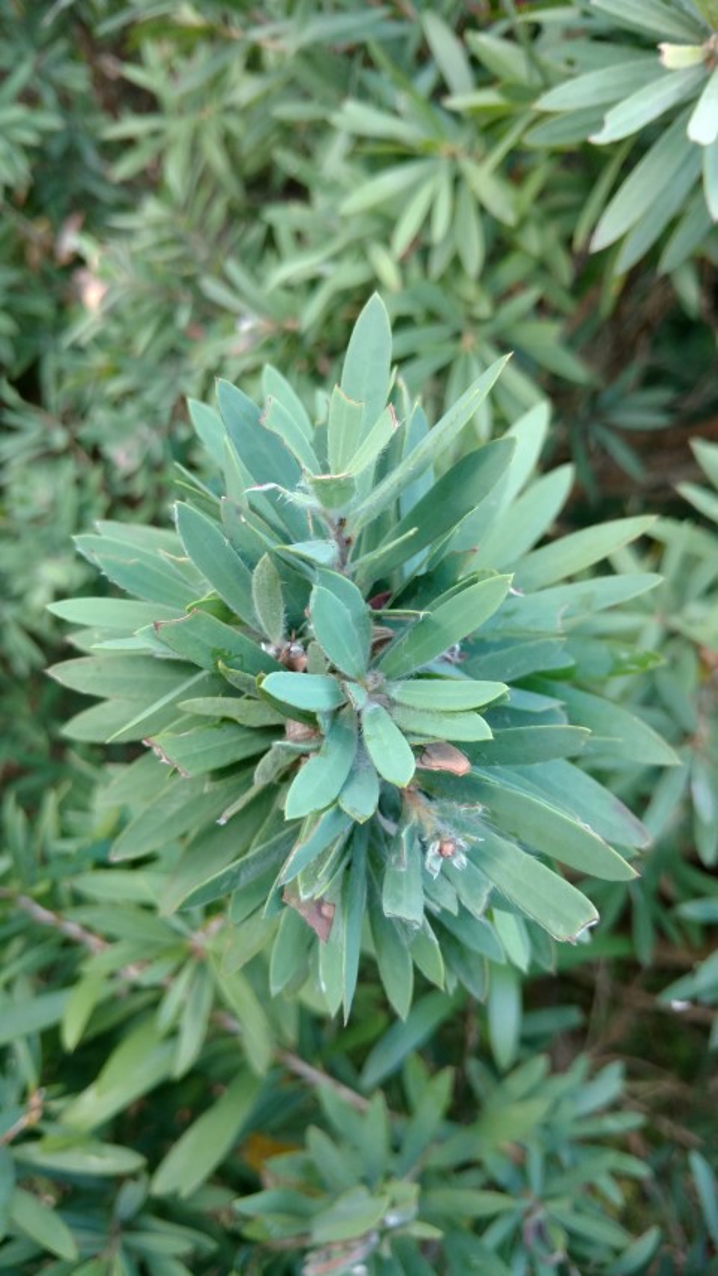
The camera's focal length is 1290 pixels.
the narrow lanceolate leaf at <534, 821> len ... 4.8 cm
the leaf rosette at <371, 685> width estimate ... 14.5 cm
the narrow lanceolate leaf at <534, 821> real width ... 1.1 cm
